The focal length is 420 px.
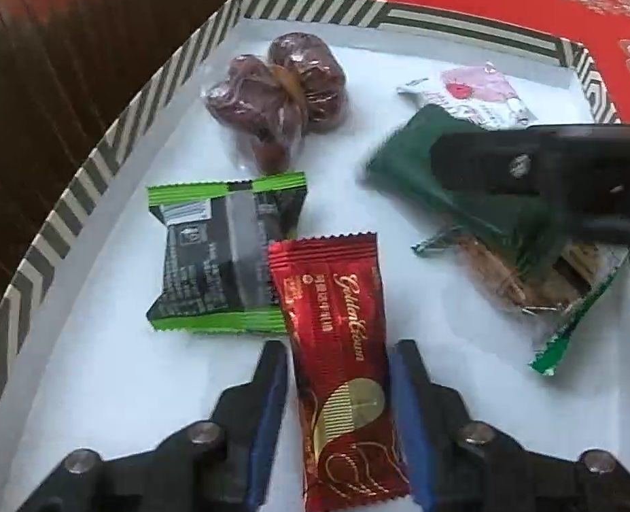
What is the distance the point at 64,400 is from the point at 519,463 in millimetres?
149

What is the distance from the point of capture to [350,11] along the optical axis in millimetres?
220

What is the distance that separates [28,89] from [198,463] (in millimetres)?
305

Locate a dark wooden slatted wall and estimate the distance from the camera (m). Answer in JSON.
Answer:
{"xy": [5, 49], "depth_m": 0.206}

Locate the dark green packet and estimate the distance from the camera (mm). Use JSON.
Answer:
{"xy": [412, 172], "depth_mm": 151}

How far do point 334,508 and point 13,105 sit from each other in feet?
1.046

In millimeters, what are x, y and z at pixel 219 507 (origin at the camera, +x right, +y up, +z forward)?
(-18, -46, 65)

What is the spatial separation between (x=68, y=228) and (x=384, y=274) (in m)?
0.124

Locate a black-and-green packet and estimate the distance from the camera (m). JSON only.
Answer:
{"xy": [215, 253], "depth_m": 0.127}

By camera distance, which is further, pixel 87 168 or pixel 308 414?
pixel 87 168

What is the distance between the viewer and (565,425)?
0.381 ft

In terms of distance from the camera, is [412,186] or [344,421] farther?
[412,186]

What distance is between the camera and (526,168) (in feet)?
0.308

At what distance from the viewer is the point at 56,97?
270 mm

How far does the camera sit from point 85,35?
26.9 cm

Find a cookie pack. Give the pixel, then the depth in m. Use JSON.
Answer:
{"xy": [548, 281], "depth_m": 0.123}

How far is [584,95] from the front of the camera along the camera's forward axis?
18.7 cm

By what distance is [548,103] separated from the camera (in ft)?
0.671

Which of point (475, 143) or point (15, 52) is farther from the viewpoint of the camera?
point (15, 52)

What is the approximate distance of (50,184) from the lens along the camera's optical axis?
0.968ft

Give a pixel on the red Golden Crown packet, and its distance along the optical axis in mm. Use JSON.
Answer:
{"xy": [341, 369], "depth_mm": 115}

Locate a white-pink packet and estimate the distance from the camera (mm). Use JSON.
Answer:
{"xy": [470, 97], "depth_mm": 182}

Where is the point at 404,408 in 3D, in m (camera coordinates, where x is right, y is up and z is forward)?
(0.021, -0.037, 0.095)
